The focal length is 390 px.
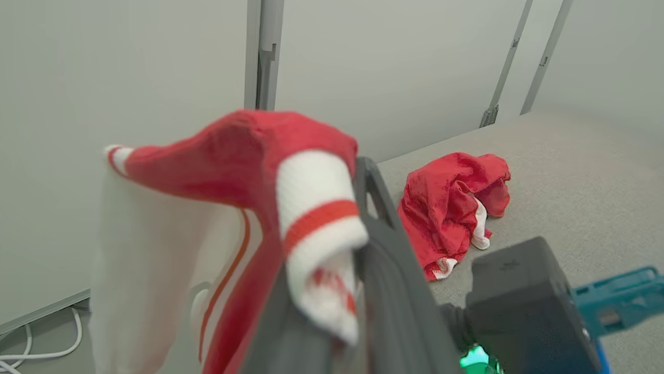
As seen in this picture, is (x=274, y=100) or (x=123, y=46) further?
(x=274, y=100)

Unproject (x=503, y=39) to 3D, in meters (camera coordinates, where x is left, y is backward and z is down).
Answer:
(-0.603, -1.258, -0.516)

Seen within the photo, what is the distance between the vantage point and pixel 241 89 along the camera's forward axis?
719mm

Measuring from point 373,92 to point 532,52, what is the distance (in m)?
0.766

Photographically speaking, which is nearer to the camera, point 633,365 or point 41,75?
point 633,365

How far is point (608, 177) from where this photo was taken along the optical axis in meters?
0.685

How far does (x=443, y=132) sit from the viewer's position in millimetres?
1321

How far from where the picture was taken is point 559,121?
1.000 metres

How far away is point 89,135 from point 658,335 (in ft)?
2.597

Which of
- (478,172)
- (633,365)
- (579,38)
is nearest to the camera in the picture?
(633,365)

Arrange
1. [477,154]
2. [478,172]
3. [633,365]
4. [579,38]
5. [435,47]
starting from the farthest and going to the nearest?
1. [579,38]
2. [435,47]
3. [477,154]
4. [478,172]
5. [633,365]

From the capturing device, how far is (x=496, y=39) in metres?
1.230

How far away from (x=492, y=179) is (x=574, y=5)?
3.583 ft

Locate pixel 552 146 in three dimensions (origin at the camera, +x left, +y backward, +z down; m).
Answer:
(-0.480, -0.794, -0.087)

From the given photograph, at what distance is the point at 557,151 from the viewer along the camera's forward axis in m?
0.768

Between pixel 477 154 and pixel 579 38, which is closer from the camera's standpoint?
pixel 477 154

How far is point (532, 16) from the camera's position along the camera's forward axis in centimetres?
126.7

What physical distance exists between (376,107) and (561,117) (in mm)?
558

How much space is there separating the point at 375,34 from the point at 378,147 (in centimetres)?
34.7

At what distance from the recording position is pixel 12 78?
48.8 centimetres

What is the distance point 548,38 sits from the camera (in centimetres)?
125.6

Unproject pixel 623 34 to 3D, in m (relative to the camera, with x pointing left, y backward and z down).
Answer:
(-0.906, -1.067, -0.467)

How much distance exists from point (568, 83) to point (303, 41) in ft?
3.374
